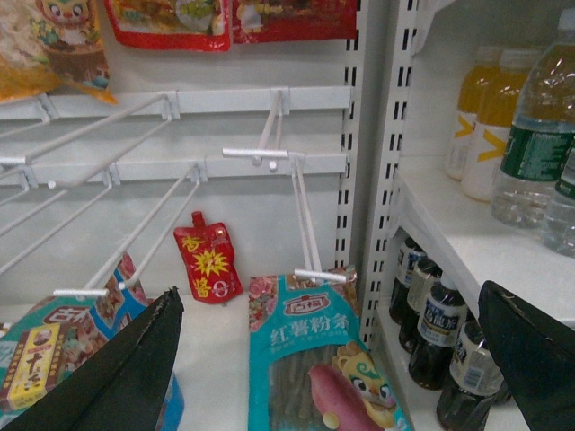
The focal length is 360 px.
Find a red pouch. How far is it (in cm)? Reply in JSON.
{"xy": [207, 249], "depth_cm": 62.7}
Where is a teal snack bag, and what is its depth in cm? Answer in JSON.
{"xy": [316, 381], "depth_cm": 46.3}
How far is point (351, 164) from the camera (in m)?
0.598
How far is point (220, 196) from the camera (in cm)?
59.2
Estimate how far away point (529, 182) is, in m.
0.392
